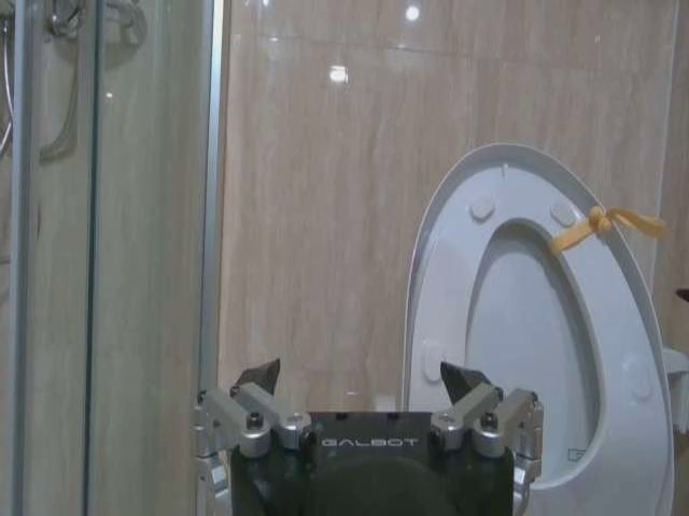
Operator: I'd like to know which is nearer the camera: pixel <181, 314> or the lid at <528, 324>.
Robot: lid at <528, 324>
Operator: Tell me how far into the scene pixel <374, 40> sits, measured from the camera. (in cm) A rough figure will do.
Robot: 82
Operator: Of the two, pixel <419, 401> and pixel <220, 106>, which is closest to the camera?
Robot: pixel <419, 401>
